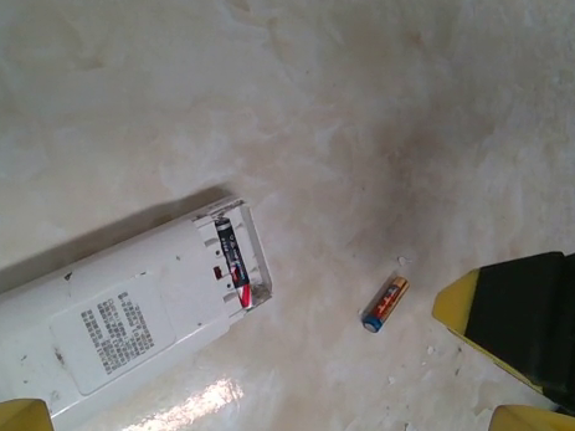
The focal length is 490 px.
> Which would the camera see as farther away: the surface at <157, 185> or the surface at <561, 203>?
The surface at <561, 203>
> From this vantage point, how far off is the surface at <245, 217> in centimeters?
~23.0 centimetres
> The surface at <337, 281> or the surface at <441, 286>: which one is farther away from the camera?
The surface at <441, 286>
